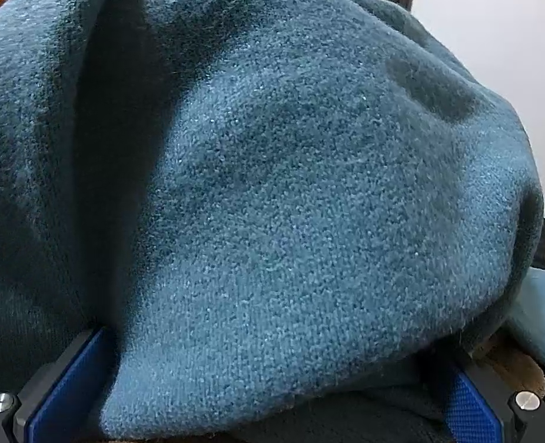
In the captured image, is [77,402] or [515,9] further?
[515,9]

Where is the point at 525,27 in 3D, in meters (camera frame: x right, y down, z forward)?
(0.625, -0.471, 0.633)

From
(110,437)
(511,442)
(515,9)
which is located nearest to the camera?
(511,442)

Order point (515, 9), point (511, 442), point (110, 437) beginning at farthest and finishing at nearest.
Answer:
point (515, 9) > point (110, 437) > point (511, 442)

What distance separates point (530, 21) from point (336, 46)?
36.82 inches

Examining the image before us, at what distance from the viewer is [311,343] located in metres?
0.065

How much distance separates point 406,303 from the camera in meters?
0.065

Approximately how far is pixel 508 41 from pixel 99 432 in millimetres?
1024

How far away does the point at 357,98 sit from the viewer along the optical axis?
0.070 metres

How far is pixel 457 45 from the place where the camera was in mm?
818

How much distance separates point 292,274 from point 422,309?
27 millimetres

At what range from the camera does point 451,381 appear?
8.2cm

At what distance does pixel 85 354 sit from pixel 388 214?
0.080m

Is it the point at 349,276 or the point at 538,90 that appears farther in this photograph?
the point at 538,90

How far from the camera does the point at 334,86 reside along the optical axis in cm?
7.0

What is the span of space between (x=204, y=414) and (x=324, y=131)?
0.208ft

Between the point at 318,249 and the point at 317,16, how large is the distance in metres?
0.052

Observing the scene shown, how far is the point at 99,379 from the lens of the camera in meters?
0.084

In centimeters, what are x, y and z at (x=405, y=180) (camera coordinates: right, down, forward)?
(2.7, -0.8, 6.9)

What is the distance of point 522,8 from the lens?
617mm

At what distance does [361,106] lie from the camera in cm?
7.0

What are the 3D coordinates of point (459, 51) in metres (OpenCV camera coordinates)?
(0.518, -0.464, 0.820)

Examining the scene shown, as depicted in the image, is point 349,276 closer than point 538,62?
Yes
